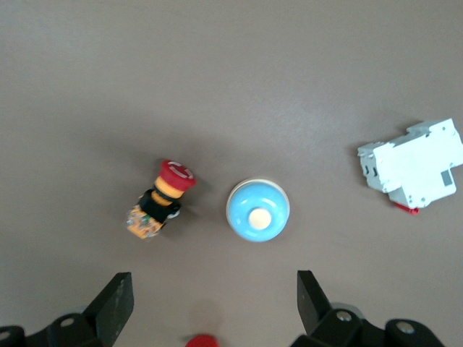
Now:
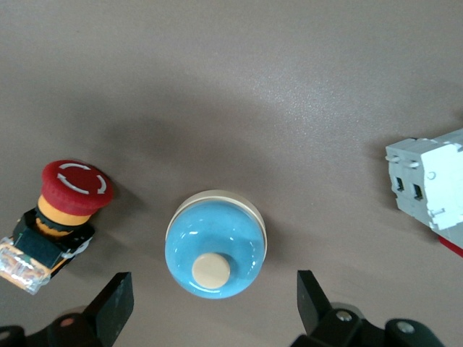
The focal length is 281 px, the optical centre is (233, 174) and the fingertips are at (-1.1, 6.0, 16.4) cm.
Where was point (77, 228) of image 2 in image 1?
[175, 201]
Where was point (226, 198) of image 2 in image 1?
[264, 180]
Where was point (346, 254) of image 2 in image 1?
[338, 215]
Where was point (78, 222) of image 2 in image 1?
[177, 196]
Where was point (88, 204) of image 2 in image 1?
[187, 183]
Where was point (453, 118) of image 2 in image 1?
[396, 130]
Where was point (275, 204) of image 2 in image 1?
[293, 185]
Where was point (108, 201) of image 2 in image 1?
[194, 183]
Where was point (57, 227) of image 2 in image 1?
[166, 198]
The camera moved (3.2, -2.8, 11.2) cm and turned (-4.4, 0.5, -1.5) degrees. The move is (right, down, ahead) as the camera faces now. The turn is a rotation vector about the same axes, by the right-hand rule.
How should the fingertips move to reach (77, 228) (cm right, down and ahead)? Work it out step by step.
Same point in image 1: (175, 201)
Lens distortion: small
Without the rotation = (175, 201) rotated by (4.4, -0.5, 1.5) degrees = (172, 178)
Shift in x = 172 - 77 = 95 px
Pixels from centre = 172 - 233 = -61 px
Depth = (focal length * move right - pixels from centre * move ahead) / shift = (281 * 3.2 - (-61) * 11.2) / 95 = (899.2 - (-683.2)) / 95 = 1582.4 / 95 = 16.7 cm
Right of the camera = (x - centre x) * depth / focal length = (77 - 233) * 16.7 / 281 = -9.3 cm
Down from the camera = (y - centre y) * depth / focal length = (228 - 174) * 16.7 / 281 = 3.2 cm
From the fingertips = (right, down, depth) - fingertips = (-9.3, 3.2, 16.7) - (-1.1, 6.0, 16.4) = (-8.2, -2.8, 0.3) cm
Between the fingers? no
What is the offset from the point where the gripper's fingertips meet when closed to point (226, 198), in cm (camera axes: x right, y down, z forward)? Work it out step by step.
Same point in image 1: (264, 180)
Lens distortion: small
Without the rotation = (264, 180) rotated by (4.4, -0.5, 1.5) degrees = (262, 159)
Shift in y = 159 - 198 = -39 px
Pixels from centre = 159 - 174 = -15 px
Depth = (focal length * move down - pixels from centre * move ahead) / shift = (281 * (-2.8) - (-15) * 11.2) / (-39) = (-786.8 - (-168)) / (-39) = -618.8 / (-39) = 15.9 cm
Right of the camera = (x - centre x) * depth / focal length = (226 - 233) * 15.9 / 281 = -0.4 cm
Down from the camera = (y - centre y) * depth / focal length = (198 - 174) * 15.9 / 281 = 1.4 cm
From the fingertips = (right, down, depth) - fingertips = (-0.4, 1.4, 15.9) - (-1.1, 6.0, 16.4) = (0.7, -4.6, -0.5) cm
Between the fingers? no
